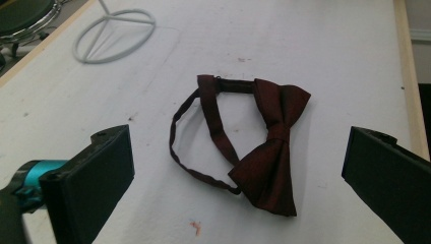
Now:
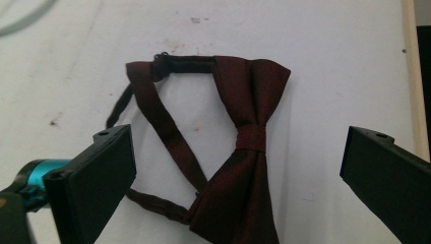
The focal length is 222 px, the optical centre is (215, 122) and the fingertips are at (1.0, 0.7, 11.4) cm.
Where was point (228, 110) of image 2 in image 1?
[262, 114]
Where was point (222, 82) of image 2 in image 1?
[259, 95]
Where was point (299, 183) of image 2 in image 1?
[315, 174]
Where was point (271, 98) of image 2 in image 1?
[295, 108]
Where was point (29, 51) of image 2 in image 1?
[120, 73]
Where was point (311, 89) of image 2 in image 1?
[327, 109]
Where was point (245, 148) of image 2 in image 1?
[274, 138]
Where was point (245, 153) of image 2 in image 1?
[273, 141]
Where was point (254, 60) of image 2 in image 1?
[284, 85]
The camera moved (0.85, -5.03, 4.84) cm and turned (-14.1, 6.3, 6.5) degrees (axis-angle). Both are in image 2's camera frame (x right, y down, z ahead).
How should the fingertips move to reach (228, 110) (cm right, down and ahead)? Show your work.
Same point in image 1: (262, 114)
Lens distortion: small
With the camera's turn undone = (262, 114) rotated by (14.1, -6.3, -6.5) degrees = (234, 54)
Parallax in y = 54 - 110 = -56 px
Pixels from centre = 54 - 122 = -68 px
Depth = (focal length * move down - pixels from centre * move ahead) / parallax = (222 * (-5.03) - (-68) * 4.84) / (-56) = (-1116.66 - (-329.12)) / (-56) = -787.54 / (-56) = 14.1 cm
Right of the camera = (x - centre x) * depth / focal length = (228 - 215) * 14.1 / 222 = 0.8 cm
Down from the camera = (y - centre y) * depth / focal length = (110 - 122) * 14.1 / 222 = -0.8 cm
Offset = (right, down, depth) - fingertips = (0.8, -0.8, 14.1) - (1.0, 0.7, 11.4) = (-0.2, -1.5, 2.7) cm
Between the fingers? no
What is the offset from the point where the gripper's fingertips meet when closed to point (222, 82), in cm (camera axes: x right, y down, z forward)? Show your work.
Same point in image 1: (259, 95)
Lens distortion: small
With the camera's turn undone = (259, 95) rotated by (14.1, -6.3, -6.5) degrees = (229, 34)
Parallax in y = 34 - 82 = -48 px
Pixels from centre = 34 - 122 = -88 px
Depth = (focal length * move down - pixels from centre * move ahead) / parallax = (222 * (-5.03) - (-88) * 4.84) / (-48) = (-1116.66 - (-425.92)) / (-48) = -690.74 / (-48) = 14.4 cm
Right of the camera = (x - centre x) * depth / focal length = (222 - 215) * 14.4 / 222 = 0.5 cm
Down from the camera = (y - centre y) * depth / focal length = (82 - 122) * 14.4 / 222 = -2.6 cm
Offset = (right, down, depth) - fingertips = (0.5, -2.6, 14.4) - (1.0, 0.7, 11.4) = (-0.5, -3.3, 3.0) cm
Between the fingers? no
